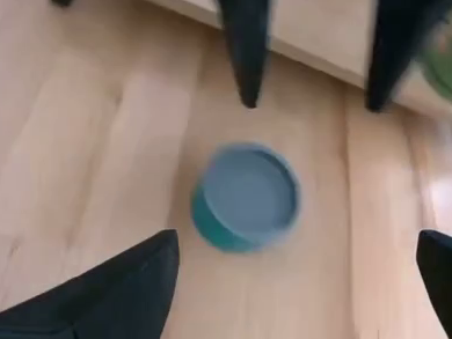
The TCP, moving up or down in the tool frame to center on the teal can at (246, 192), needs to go 32 mm down.
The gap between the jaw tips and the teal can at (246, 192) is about 123 mm.
